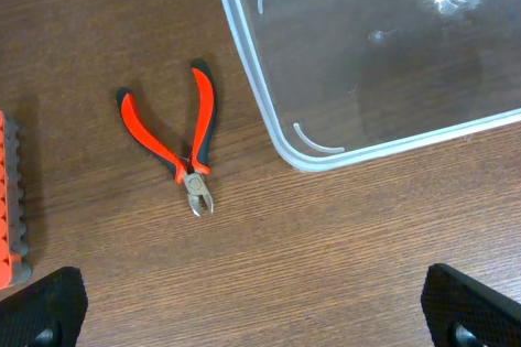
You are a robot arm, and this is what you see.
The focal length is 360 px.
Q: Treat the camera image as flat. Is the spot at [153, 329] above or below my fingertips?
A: In the camera image, the spot at [153, 329] is below the fingertips.
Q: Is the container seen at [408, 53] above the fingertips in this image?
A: Yes.
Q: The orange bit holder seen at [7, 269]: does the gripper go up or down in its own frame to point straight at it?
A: To aim directly at the orange bit holder seen at [7, 269], the end effector must shift, in its own frame, down.
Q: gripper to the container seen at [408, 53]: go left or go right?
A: Should be right.
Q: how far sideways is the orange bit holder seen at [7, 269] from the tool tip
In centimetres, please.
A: Estimate: 15.9 centimetres to the left.
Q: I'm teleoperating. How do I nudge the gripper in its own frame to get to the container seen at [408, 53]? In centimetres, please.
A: The fingertips will meet the container seen at [408, 53] after a gripper-frame move of 10.9 centimetres to the right, 2.8 centimetres up and 19.2 centimetres forward.
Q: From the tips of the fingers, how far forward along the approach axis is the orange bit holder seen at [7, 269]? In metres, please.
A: The orange bit holder seen at [7, 269] is 0.101 metres ahead.
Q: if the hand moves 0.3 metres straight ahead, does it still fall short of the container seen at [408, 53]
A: no
